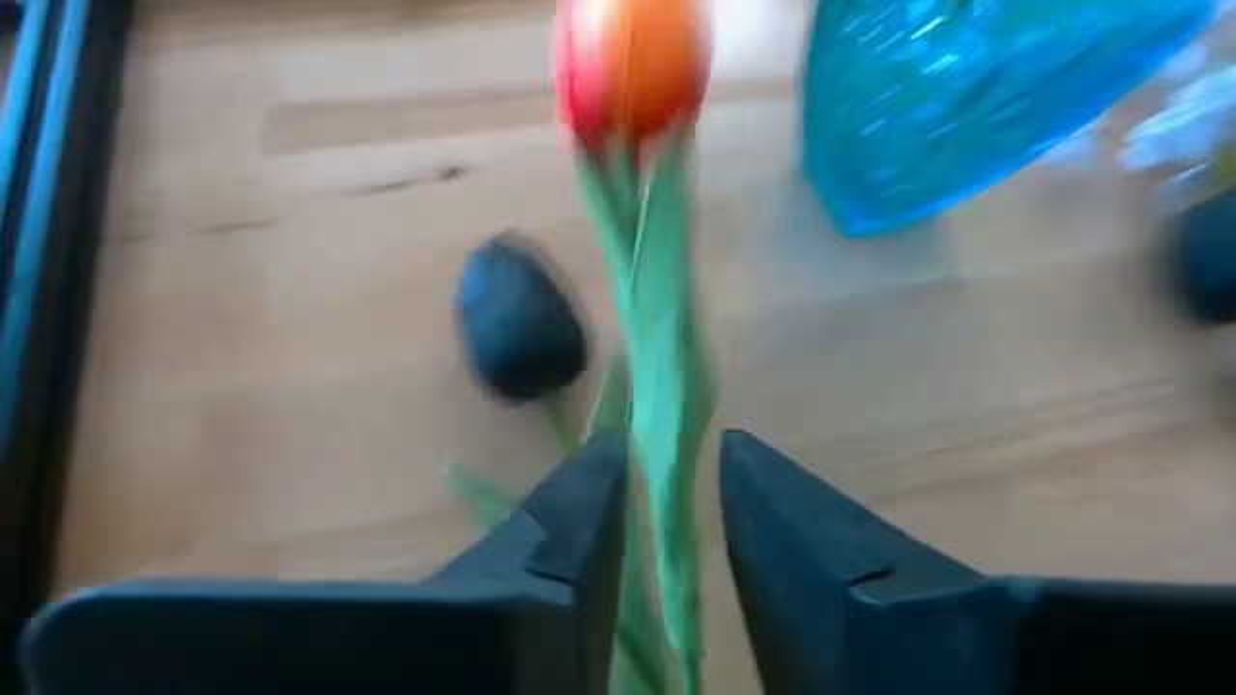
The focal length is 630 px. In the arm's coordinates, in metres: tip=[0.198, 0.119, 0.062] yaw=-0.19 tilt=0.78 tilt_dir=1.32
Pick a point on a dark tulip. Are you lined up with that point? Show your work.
Dark tulip: pixel (522, 331)
Where the gripper would land if it went straight down: (643, 533)
Offset right in the image ~ -0.035 m
Offset up in the image ~ 0.050 m
Image right, in the arm's axes = (cos(yaw), sin(yaw)) = (cos(-0.19), sin(-0.19)) = (0.982, -0.189)
Image up, in the arm's axes = (-sin(yaw), cos(yaw)) = (0.189, 0.982)
Move = offset right * image right + offset up * image up = -0.035 * (0.982, -0.189) + 0.050 * (0.189, 0.982) = (-0.025, 0.056) m
Target = tip + move = (0.198, 0.119) + (-0.025, 0.056) = (0.173, 0.175) m
Distance to move = sqrt((-0.025)**2 + 0.056**2) = 0.061 m
Lined up (within 0.02 m)? 0.061 >= 0.02, so no
